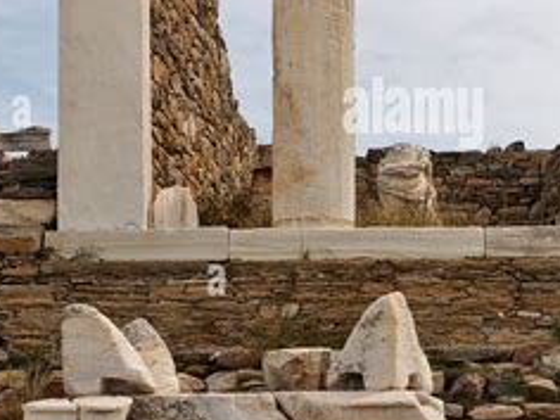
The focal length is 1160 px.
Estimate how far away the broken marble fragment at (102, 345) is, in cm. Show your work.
Opposite edges: (62, 381), (154, 381)
Actual size ≈ 27.5 cm
Size in the image = 154 - 62 = 92 px
Distance from the camera = focal length * actual size / size in the image = 1160 * 27.5 / 92 = 346.7 cm
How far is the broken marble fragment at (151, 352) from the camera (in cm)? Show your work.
Opposite edges: (134, 319), (175, 394)
Actual size ≈ 29.9 cm
Size in the image = sqrt((175 - 134)^2 + (394 - 319)^2) = 85 px
Distance from the camera = focal length * actual size / size in the image = 1160 * 29.9 / 85 = 408.0 cm
